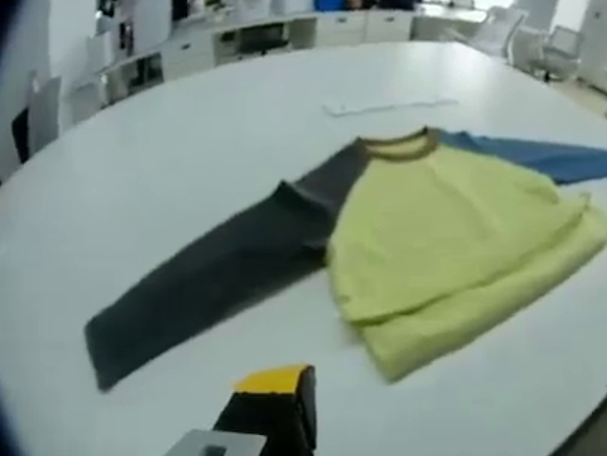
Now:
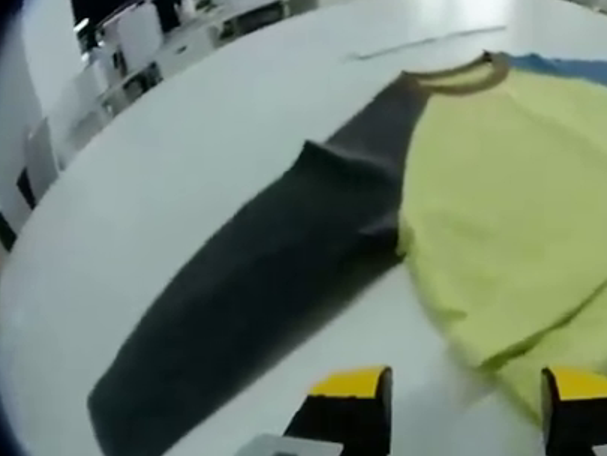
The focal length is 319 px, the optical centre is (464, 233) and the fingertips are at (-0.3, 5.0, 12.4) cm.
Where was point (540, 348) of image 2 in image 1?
[389, 324]
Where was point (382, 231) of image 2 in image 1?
[317, 247]
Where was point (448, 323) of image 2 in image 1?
[341, 302]
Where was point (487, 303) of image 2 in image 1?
[366, 295]
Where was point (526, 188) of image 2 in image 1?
[415, 234]
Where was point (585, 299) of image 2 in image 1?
[426, 301]
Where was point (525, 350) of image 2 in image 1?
[379, 323]
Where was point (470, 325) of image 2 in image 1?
[352, 305]
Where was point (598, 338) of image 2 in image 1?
[427, 326]
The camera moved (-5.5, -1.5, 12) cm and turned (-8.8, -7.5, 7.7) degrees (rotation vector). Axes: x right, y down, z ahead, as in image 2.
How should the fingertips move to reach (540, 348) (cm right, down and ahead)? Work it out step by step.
Same point in image 1: (389, 324)
Lens distortion: too large to triangulate
Estimated depth: about 14.1 cm
Right of the camera: about 3.6 cm
Down from the camera: about 5.4 cm
Offset = (right, down, depth) - fingertips = (3.6, 5.4, 14.1) - (-0.3, 5.0, 12.4) = (3.9, 0.4, 1.7) cm
Between the fingers? no
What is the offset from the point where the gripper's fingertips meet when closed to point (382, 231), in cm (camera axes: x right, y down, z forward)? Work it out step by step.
Same point in image 1: (317, 247)
Lens distortion: too large to triangulate
Estimated depth: about 17.2 cm
Right of the camera = (x - centre x) * depth / focal length = (382 - 464) * 17.2 / 319 = -4.4 cm
Down from the camera = (y - centre y) * depth / focal length = (231 - 233) * 17.2 / 319 = -0.1 cm
Offset = (right, down, depth) - fingertips = (-4.4, -0.1, 17.2) - (-0.3, 5.0, 12.4) = (-4.1, -5.1, 4.8) cm
Between the fingers? no
